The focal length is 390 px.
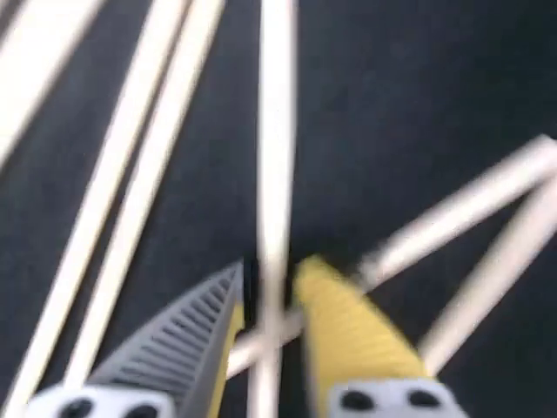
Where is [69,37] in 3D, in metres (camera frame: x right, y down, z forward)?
(-0.045, -0.038, 0.090)

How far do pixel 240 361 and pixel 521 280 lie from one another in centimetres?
8.8

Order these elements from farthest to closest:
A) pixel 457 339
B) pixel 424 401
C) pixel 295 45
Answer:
pixel 457 339, pixel 295 45, pixel 424 401

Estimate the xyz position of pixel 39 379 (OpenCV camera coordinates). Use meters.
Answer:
(-0.072, 0.055, 0.124)

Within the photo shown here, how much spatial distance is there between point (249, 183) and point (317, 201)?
0.064 ft

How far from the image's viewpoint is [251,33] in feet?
0.301

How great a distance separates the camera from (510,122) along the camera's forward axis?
0.101m

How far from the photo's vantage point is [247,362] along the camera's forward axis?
0.418 feet

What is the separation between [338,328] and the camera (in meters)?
0.095

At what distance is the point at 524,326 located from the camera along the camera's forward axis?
0.120 m

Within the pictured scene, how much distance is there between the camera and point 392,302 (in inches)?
4.65

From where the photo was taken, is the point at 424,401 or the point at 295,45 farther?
the point at 295,45

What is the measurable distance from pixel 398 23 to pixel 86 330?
12.0 centimetres

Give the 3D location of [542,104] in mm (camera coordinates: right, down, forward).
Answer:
(68, -25, 98)

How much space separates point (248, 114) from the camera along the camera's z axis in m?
0.099

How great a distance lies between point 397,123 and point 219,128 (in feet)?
0.150

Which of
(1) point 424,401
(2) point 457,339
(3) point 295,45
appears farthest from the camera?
(2) point 457,339

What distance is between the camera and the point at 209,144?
4.01 inches

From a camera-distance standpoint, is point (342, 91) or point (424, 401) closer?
point (424, 401)

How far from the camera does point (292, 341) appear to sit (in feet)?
0.411

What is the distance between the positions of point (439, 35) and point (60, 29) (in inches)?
3.47

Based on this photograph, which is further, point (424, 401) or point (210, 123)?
point (210, 123)

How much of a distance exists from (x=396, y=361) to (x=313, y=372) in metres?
0.018
